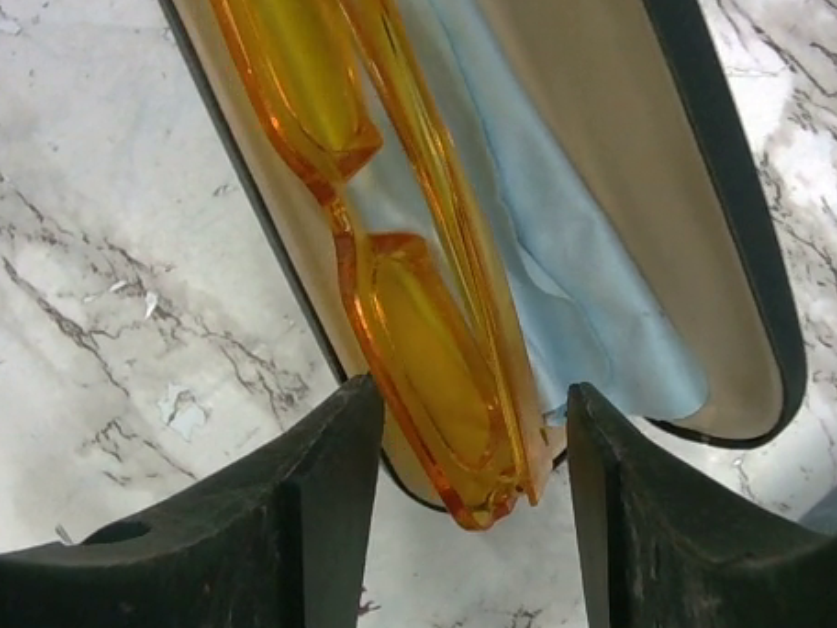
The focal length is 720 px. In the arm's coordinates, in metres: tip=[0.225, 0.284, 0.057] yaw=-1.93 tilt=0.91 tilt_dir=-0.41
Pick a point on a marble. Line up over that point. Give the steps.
Marble: pixel (109, 336)
Spot straight below the gripper: (471, 399)
Gap right in the image ≈ -0.094 m
Gap up in the image ≈ 0.015 m
Image right, in the arm's axes = (cos(yaw), sin(yaw)) = (cos(-1.93), sin(-1.93)) = (-0.352, -0.936)
Image up, in the arm's axes = (-sin(yaw), cos(yaw)) = (0.936, -0.352)
Move = gap right * image right + gap up * image up = -0.094 * (-0.352, -0.936) + 0.015 * (0.936, -0.352) = (0.047, 0.083) m
New position = tip + move = (0.225, 0.284) + (0.047, 0.083) = (0.272, 0.367) m
Distance to move = sqrt(0.047^2 + 0.083^2) = 0.095 m
Lined up before the move (within 0.02 m)? 0.095 >= 0.02, so no
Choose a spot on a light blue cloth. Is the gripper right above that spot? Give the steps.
Light blue cloth: pixel (597, 329)
Spot straight below the gripper: (471, 399)
Gap right in the image ≈ 0.031 m
Gap up in the image ≈ 0.015 m
Image right, in the arm's axes = (cos(yaw), sin(yaw)) = (cos(-1.93), sin(-1.93)) = (-0.352, -0.936)
Image up, in the arm's axes = (-sin(yaw), cos(yaw)) = (0.936, -0.352)
Move = gap right * image right + gap up * image up = 0.031 * (-0.352, -0.936) + 0.015 * (0.936, -0.352) = (0.003, -0.034) m
New position = tip + move = (0.225, 0.284) + (0.003, -0.034) = (0.228, 0.250) m
Distance to move = sqrt(0.003^2 + (-0.034)^2) = 0.034 m
Lined up (within 0.02 m)? 0.034 >= 0.02, so no
